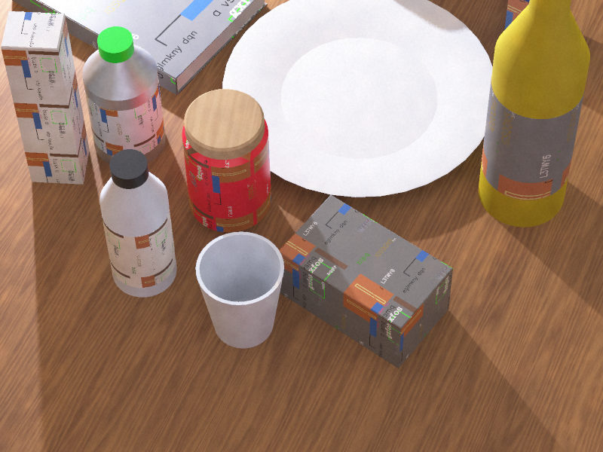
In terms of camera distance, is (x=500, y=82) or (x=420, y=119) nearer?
(x=500, y=82)

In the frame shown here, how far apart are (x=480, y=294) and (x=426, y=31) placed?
29.1cm

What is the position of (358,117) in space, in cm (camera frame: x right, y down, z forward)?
(5.2, -9.9, 159.9)

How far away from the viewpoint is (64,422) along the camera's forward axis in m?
1.42

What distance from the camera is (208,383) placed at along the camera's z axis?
1443 millimetres

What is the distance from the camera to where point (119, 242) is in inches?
56.40

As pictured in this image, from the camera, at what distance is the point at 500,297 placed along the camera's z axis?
148.9 centimetres

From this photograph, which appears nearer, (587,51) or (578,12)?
(587,51)

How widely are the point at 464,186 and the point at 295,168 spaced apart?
0.15 m

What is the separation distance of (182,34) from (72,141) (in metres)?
0.18

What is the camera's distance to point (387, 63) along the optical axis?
1636 millimetres

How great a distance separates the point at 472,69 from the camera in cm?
161.7

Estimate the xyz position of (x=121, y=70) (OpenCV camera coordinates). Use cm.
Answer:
(-15.2, -13.2, 148.8)

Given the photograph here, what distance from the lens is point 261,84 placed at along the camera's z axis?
161.5 centimetres

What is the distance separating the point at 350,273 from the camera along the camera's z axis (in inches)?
56.27

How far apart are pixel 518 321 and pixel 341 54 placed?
0.33 meters

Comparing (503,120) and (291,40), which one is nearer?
(503,120)
